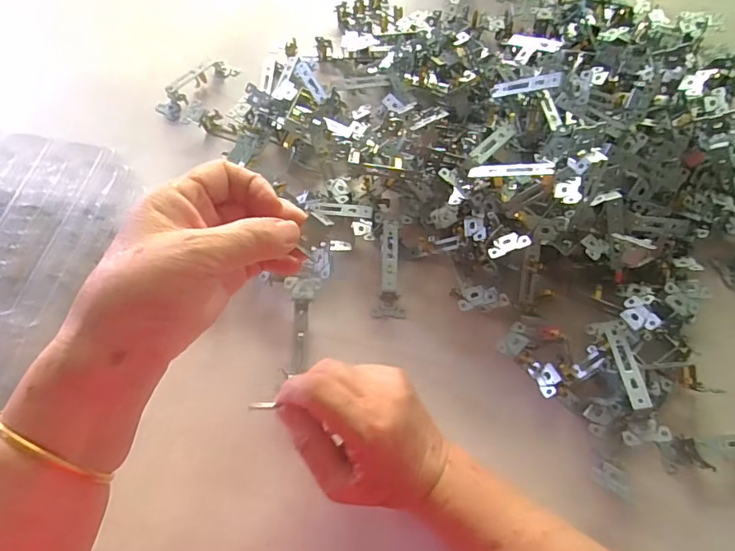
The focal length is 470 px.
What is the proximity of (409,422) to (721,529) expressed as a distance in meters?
0.257

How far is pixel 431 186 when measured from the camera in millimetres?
449

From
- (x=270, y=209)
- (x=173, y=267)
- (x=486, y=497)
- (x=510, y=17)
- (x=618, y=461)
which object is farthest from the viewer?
(x=510, y=17)

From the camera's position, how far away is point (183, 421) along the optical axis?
1.367ft

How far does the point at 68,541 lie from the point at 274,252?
19.0 centimetres

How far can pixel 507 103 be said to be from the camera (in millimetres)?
465

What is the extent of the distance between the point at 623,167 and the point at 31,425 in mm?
466

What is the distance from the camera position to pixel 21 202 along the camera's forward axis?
43.4 centimetres

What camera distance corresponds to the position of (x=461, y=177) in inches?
16.24

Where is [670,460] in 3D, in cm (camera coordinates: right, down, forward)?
(24.3, 14.8, 36.5)

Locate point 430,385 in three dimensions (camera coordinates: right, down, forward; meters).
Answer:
(0.057, 0.098, 0.417)

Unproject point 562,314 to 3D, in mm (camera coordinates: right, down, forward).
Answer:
(178, 36, 421)

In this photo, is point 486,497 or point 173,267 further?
point 486,497

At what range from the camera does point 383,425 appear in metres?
0.296

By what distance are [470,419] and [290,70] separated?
427 millimetres

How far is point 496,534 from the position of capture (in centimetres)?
30.7

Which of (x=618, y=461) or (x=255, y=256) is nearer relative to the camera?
(x=255, y=256)

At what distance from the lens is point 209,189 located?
282 mm

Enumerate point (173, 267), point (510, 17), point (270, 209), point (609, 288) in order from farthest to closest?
point (510, 17) > point (609, 288) > point (270, 209) > point (173, 267)

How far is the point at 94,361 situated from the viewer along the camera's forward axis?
231mm

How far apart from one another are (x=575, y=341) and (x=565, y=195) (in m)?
0.131

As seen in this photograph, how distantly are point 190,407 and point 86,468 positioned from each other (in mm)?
171

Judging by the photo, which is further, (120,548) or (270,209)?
(120,548)
